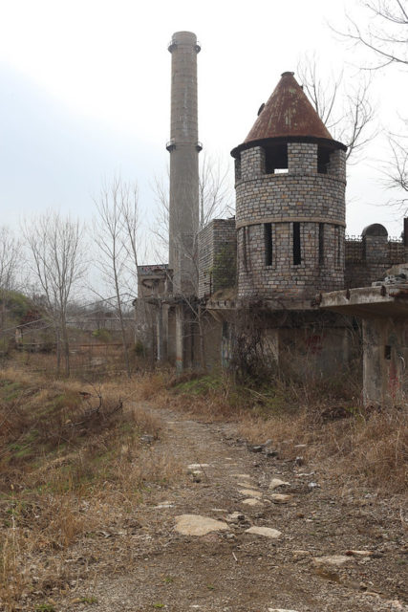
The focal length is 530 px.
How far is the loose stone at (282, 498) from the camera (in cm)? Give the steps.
Endpoints: (270, 498), (292, 498)
True size ≈ 24.8 cm
Apparent size = 292 - 270 = 22 px
Distance = focal length * true size / apparent size = 530 * 24.8 / 22 = 597.5 cm
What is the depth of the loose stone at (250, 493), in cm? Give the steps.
Endpoints: (238, 490), (261, 496)
True size ≈ 28.0 cm
Apparent size = sqrt((261 - 238)^2 + (496 - 490)^2) = 24 px
Distance = focal length * true size / apparent size = 530 * 28.0 / 24 = 618.3 cm
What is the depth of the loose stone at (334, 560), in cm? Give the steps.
Endpoints: (312, 560), (350, 560)
True size ≈ 30.4 cm
Apparent size = 350 - 312 = 38 px
Distance = focal length * true size / apparent size = 530 * 30.4 / 38 = 424.0 cm
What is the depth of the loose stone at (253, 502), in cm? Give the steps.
Endpoints: (242, 502), (261, 502)
True size ≈ 21.4 cm
Apparent size = 261 - 242 = 19 px
Distance = focal length * true size / apparent size = 530 * 21.4 / 19 = 596.9 cm
